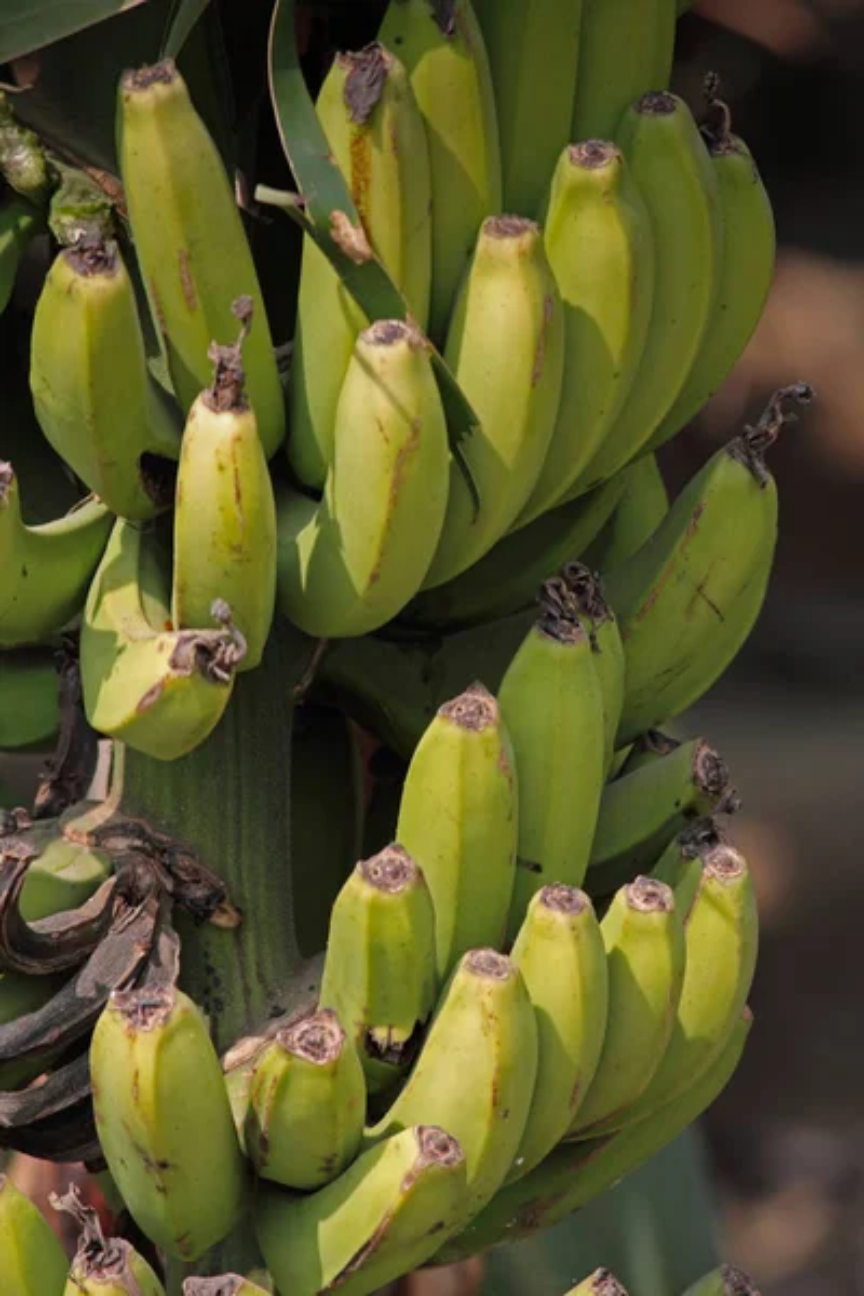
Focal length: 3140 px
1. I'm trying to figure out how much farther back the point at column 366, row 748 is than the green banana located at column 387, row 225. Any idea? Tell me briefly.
Close to 20.4 centimetres.
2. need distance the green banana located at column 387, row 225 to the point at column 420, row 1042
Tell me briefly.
Best guess: 25.8 centimetres.
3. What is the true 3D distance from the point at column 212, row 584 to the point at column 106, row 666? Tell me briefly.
My estimate is 4.8 centimetres.
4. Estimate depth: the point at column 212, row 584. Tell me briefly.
About 94.9 centimetres.
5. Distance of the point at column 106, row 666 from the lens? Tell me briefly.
Its depth is about 97.1 centimetres.
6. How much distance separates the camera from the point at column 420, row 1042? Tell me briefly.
Looks like 99.7 centimetres.
